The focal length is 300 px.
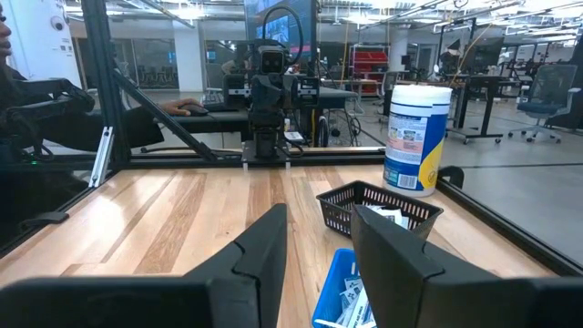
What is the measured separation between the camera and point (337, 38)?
4291 mm

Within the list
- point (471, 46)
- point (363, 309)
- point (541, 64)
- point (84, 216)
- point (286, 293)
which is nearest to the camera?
point (363, 309)

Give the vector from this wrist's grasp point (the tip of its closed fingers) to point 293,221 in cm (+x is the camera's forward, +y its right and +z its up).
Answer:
(37.2, -0.9, -7.4)

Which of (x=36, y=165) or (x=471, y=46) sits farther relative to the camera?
(x=471, y=46)

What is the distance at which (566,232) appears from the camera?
1985 mm

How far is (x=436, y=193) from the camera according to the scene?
0.600 m

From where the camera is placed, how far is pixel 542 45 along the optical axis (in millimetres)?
4162

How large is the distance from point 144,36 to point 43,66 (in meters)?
1.814

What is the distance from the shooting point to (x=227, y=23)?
399.3 centimetres

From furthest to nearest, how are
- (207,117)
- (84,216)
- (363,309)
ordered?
(207,117)
(84,216)
(363,309)

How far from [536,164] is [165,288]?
4278 millimetres

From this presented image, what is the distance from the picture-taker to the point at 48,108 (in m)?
0.754

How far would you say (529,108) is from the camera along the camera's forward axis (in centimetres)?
401.7

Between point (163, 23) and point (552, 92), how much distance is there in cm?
520.2

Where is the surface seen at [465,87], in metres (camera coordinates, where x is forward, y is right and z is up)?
(3.994, 2.340, 1.046)

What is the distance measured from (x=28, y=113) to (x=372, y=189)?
0.786 m

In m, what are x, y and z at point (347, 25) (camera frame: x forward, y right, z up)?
(4.189, 0.777, 1.987)

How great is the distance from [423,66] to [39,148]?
4.768 meters

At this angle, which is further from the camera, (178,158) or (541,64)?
(541,64)

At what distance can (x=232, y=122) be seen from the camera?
1118 mm

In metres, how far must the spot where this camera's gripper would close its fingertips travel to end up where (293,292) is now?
0.254

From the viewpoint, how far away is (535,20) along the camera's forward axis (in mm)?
4103

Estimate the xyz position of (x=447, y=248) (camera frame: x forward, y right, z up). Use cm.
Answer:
(42.0, 22.1, -11.9)

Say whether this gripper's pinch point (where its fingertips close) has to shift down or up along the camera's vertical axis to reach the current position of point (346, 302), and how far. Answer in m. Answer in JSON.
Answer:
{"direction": "down", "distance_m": 0.114}

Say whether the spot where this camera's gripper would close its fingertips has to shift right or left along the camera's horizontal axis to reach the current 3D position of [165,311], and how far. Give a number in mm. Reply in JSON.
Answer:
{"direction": "left", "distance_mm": 26}

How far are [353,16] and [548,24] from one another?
267.5 centimetres

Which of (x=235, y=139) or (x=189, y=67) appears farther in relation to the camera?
(x=189, y=67)
